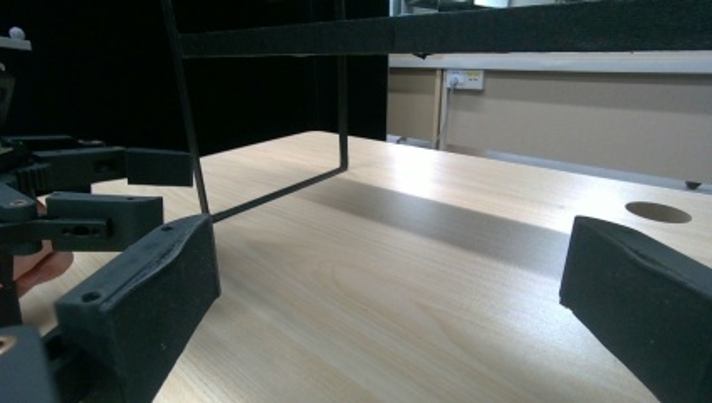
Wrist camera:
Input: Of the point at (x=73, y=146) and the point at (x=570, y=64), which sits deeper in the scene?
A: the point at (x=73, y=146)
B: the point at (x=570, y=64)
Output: B
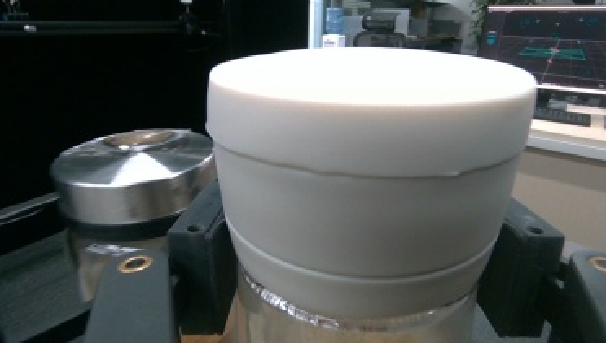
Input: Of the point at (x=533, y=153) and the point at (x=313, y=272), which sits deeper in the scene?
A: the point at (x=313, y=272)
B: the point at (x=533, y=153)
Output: B
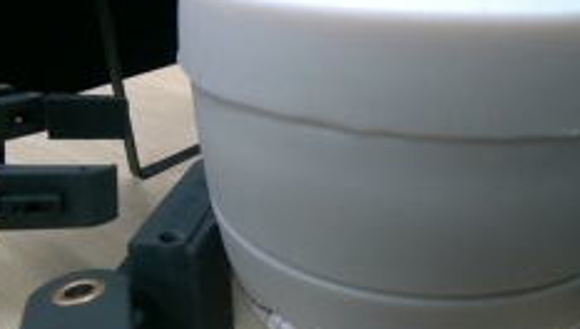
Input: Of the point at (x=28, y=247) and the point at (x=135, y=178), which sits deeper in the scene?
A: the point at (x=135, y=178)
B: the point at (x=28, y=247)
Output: A
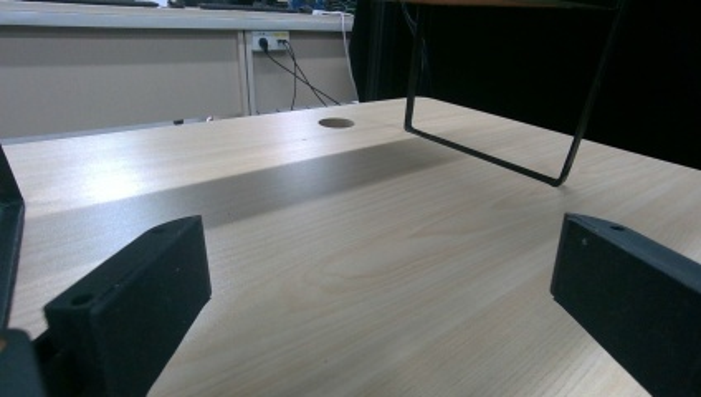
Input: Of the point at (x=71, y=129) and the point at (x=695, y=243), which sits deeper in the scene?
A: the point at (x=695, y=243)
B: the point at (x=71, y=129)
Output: B
